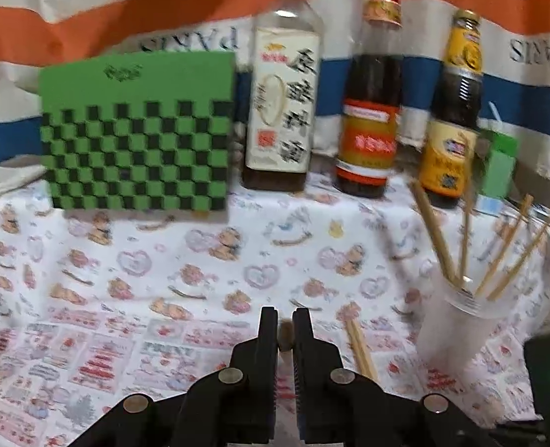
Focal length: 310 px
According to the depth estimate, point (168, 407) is 6.7 centimetres from the camera.
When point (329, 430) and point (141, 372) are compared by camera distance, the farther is point (141, 372).
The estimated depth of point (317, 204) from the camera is 29.1 centimetres.
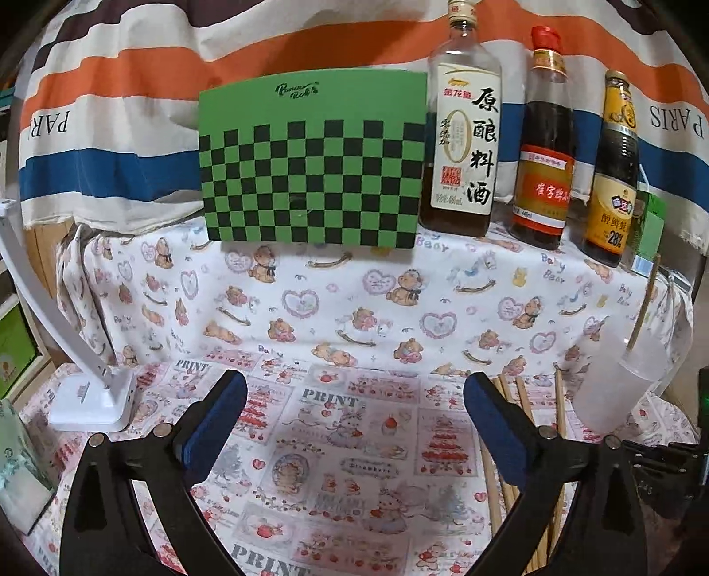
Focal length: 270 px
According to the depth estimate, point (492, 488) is 15.4 centimetres from the camera.
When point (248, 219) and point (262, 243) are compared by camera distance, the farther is point (262, 243).
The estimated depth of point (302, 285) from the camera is 24.4 centimetres.
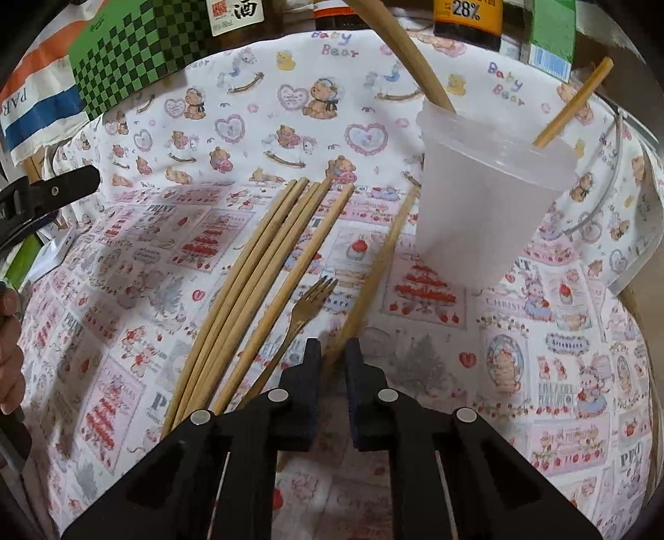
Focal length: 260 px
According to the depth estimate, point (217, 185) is 25.4 centimetres from the camera.
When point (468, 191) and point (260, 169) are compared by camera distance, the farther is point (260, 169).
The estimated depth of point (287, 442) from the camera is 6.4 centimetres.
